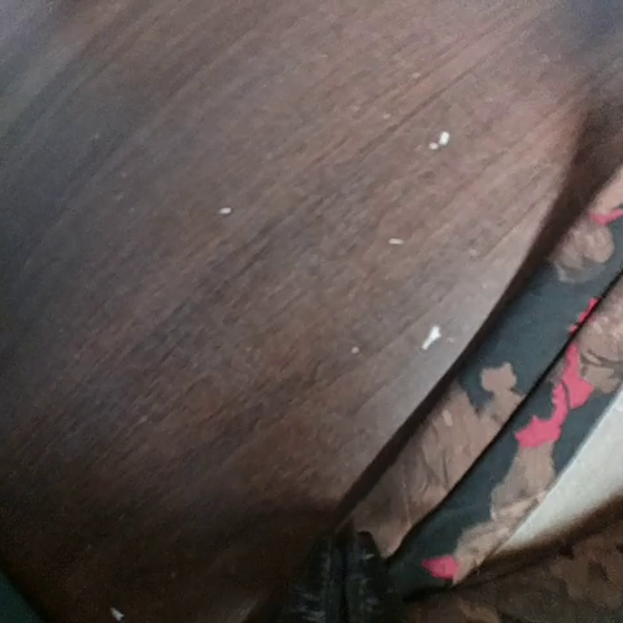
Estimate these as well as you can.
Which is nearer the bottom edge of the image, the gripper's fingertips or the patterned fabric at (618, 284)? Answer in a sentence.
The gripper's fingertips are closer to the bottom edge than the patterned fabric at (618, 284).
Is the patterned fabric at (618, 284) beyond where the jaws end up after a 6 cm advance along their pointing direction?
No.
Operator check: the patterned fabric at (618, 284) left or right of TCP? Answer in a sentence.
Measured against the claw, the patterned fabric at (618, 284) lies right.
